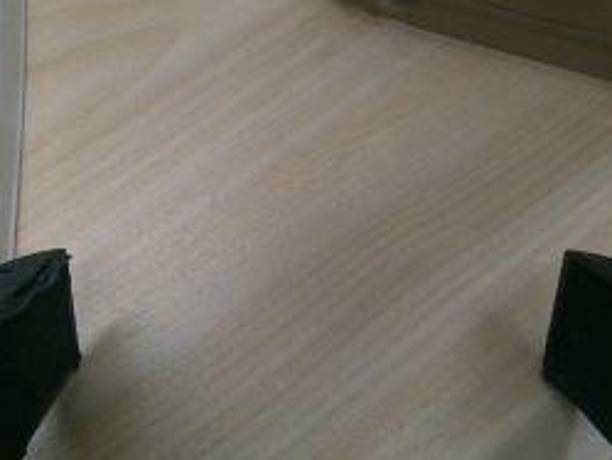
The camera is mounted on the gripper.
What's the depth of pixel 67,173 in this frame? -> Close to 0.116 m.
depth from camera for pixel 133,33 -> I'd say 0.138 m.
is pixel 251,148 further away than 0.2 m from cam -> No
For this image, is pixel 465,301 less than 0.2 m away from the camera? -> Yes
Depth estimate for pixel 124,104, please. -> The camera is 0.127 m from pixel 124,104.
Distance of pixel 288,328 from the lens? -> 0.102 m.
how far away is pixel 185,389 from the camera in this shot -> The depth is 0.095 m.
Kindly provide the distance between pixel 67,173 and pixel 251,148. -> My estimate is 0.042 m.
